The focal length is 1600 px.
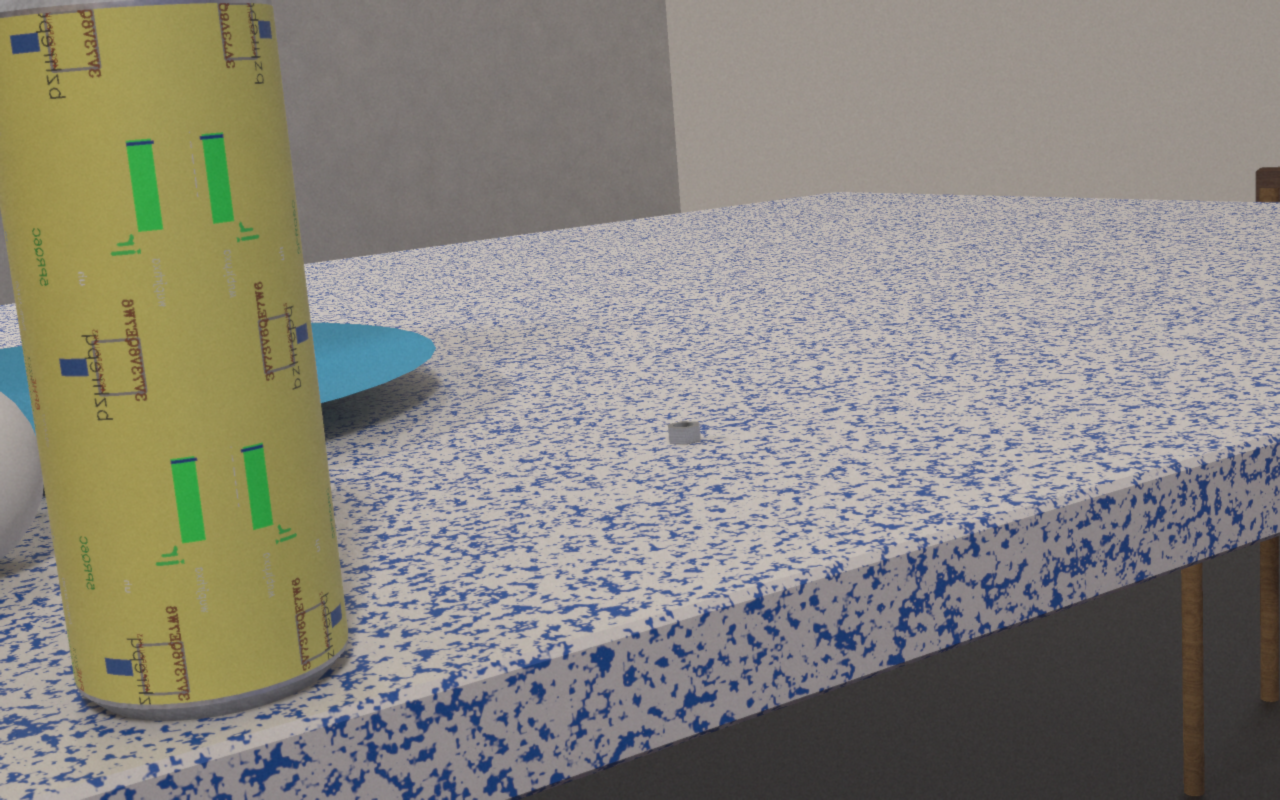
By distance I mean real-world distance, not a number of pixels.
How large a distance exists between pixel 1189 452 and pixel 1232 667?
247.7 centimetres

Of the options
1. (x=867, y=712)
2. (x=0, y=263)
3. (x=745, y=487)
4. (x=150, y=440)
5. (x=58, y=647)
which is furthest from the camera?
(x=0, y=263)

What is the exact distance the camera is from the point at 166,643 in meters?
0.291

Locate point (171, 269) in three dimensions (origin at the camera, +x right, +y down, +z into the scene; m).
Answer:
(-0.082, -0.023, 0.279)

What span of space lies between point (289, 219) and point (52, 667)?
11.2cm

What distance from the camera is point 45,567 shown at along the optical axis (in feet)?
1.342

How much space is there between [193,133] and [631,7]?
5.373m

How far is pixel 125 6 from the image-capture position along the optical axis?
0.270 metres

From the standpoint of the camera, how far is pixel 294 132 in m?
4.324

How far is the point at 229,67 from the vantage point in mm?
282

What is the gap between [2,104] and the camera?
0.913 ft

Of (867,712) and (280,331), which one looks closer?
(280,331)

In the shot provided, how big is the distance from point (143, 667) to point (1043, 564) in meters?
0.218

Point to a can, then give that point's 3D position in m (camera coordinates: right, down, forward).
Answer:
(169, 351), at (-0.083, -0.009, 0.281)

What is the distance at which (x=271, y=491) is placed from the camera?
0.295 meters

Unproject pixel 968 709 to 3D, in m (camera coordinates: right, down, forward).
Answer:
(0.540, 0.509, 2.628)

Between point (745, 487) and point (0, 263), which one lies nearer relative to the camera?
point (745, 487)

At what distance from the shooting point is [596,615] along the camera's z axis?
13.33 inches
